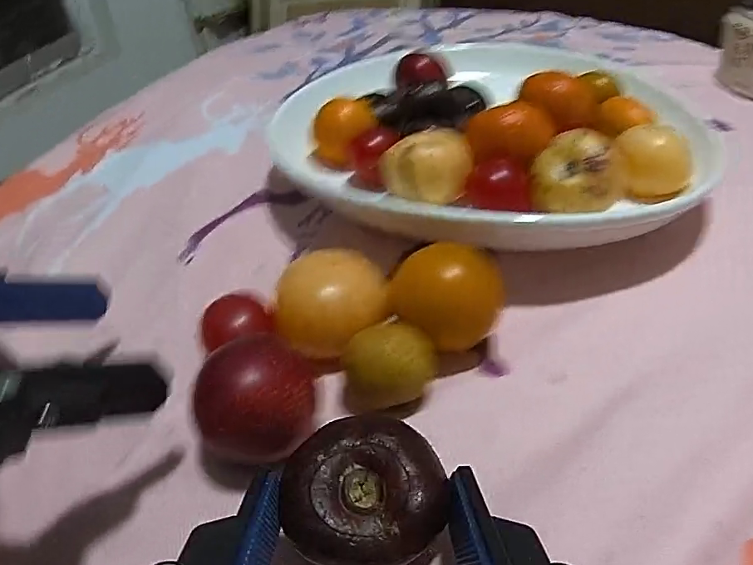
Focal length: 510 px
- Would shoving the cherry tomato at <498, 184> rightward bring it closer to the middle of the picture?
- No
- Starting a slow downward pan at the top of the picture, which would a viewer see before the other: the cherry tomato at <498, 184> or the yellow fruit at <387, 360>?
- The cherry tomato
